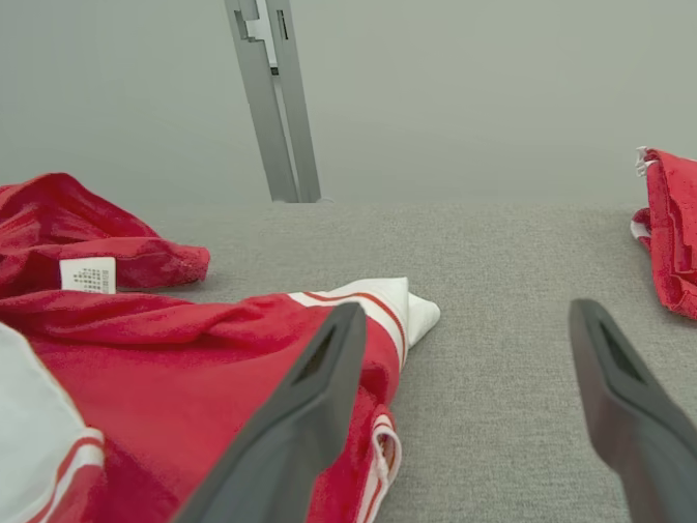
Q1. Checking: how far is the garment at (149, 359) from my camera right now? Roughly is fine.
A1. ~28 cm

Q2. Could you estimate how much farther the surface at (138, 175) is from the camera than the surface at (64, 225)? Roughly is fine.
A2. ~49 cm

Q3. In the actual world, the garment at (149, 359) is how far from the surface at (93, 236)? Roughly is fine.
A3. ~11 cm

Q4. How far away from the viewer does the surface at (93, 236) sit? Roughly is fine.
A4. ~35 cm

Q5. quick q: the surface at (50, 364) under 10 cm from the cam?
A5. no

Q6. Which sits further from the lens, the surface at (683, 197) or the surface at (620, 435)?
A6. the surface at (683, 197)

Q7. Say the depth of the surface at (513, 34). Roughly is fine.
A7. ~64 cm

